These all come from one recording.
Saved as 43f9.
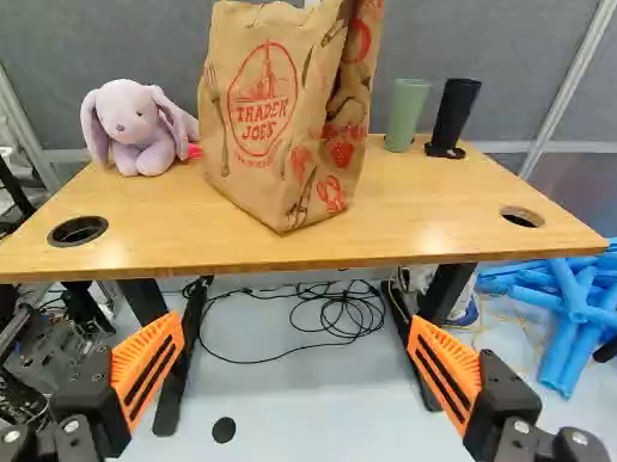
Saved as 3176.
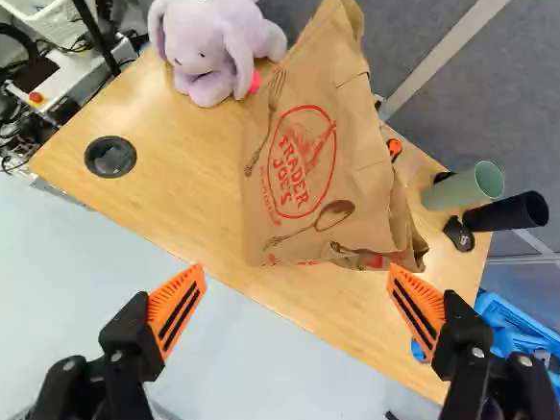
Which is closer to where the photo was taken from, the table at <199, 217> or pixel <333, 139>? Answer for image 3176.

pixel <333, 139>

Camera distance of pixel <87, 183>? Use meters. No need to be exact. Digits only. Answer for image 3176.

0.48

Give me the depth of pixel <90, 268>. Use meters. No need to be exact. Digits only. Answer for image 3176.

1.05

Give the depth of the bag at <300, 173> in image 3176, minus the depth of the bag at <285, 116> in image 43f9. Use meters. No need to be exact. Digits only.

-0.10

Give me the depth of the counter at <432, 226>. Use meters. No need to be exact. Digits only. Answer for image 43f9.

0.55

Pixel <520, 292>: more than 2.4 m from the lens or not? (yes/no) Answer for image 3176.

no

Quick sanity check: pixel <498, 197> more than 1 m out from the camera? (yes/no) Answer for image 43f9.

no

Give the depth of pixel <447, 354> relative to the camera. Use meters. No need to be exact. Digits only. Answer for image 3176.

0.10

